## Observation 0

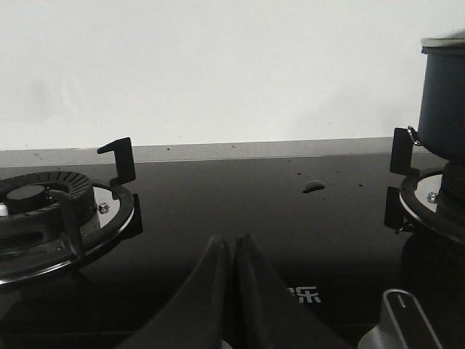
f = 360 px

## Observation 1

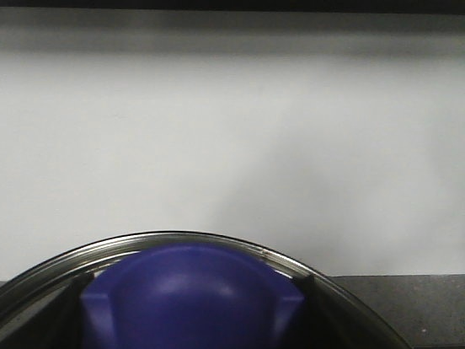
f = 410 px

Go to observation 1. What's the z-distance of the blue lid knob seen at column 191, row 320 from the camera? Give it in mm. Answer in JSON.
{"estimate_mm": 108}
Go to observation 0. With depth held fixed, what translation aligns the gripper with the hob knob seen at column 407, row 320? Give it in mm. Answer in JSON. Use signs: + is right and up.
{"right_mm": 77, "up_mm": -49}
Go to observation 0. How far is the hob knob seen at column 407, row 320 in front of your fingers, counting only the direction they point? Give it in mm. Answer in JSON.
{"estimate_mm": 25}
